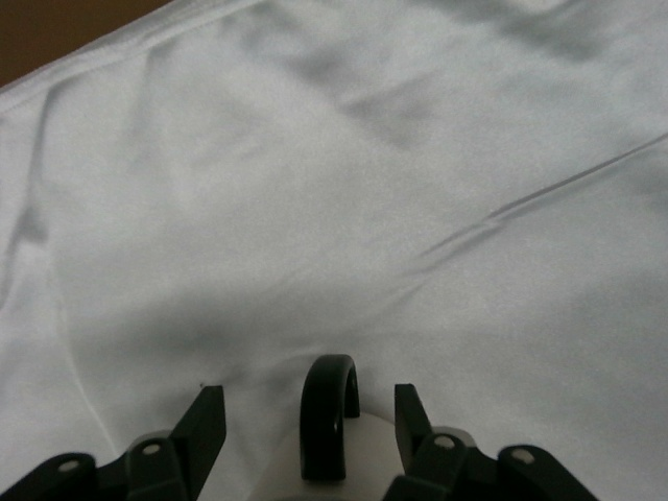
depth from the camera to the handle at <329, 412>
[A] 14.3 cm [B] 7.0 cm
[A]
